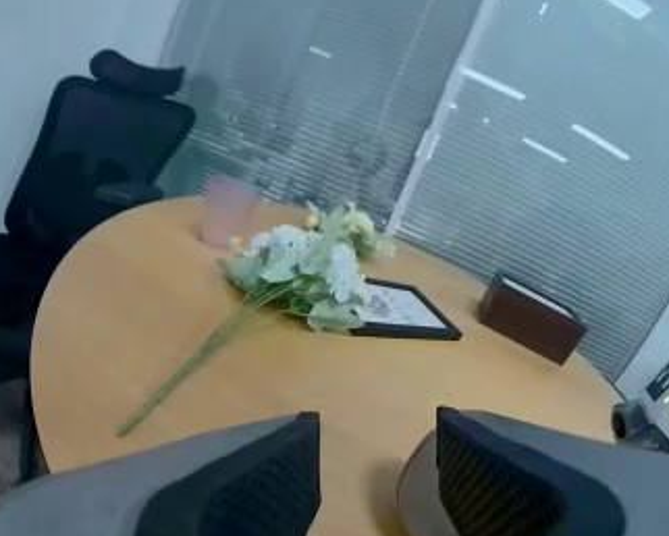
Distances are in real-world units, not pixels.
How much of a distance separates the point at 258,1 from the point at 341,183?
0.73 meters

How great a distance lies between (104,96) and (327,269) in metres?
1.06

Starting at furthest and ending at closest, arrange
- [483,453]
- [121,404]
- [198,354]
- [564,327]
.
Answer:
[564,327], [198,354], [121,404], [483,453]

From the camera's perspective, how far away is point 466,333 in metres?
0.51

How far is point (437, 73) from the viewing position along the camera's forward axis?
832mm

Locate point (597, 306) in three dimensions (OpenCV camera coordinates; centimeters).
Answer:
(89.9, 14.1, 86.7)

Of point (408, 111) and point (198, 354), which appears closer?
point (198, 354)

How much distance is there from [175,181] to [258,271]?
40.78 inches

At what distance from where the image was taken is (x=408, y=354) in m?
0.39

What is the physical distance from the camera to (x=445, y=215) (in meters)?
0.94

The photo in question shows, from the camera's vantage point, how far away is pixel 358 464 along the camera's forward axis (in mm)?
219

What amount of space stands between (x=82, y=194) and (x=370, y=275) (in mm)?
885

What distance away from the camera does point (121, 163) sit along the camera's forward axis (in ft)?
2.81

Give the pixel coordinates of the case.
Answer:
(422, 507)

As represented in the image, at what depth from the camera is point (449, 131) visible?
0.86 metres

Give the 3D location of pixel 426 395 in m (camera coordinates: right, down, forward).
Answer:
(0.100, 0.142, 0.323)

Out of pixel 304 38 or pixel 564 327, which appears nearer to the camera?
pixel 564 327

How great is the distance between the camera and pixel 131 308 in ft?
0.93
